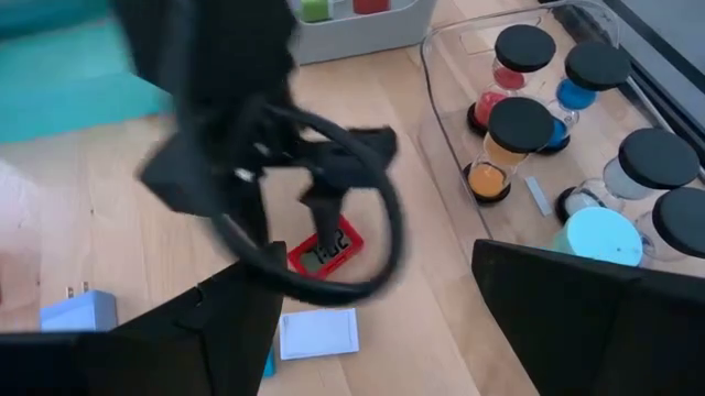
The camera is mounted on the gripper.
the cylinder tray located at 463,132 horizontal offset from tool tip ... 10.6 cm to the right.
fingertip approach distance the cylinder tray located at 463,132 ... 27.9 cm.
